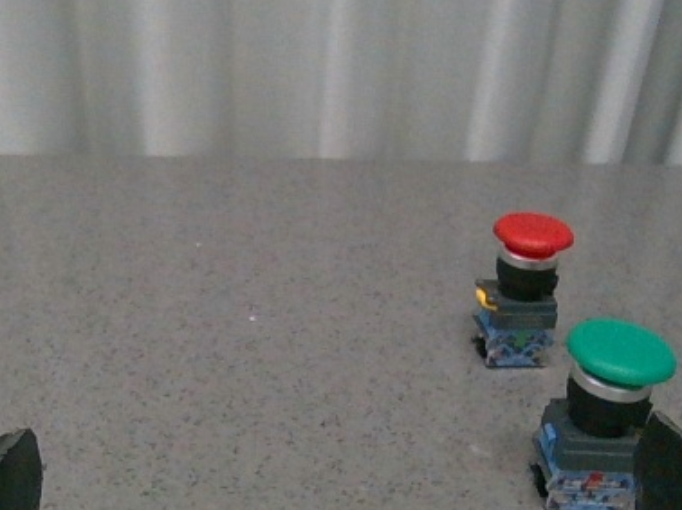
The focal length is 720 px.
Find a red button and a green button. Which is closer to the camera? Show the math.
Red button: at (531, 235), depth ≈ 35.0 cm
Green button: at (626, 355), depth ≈ 26.0 cm
Depths: 26.0 < 35.0
Closer: green button
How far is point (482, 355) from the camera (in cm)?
39.1
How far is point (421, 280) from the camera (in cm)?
46.7
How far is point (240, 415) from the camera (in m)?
0.35
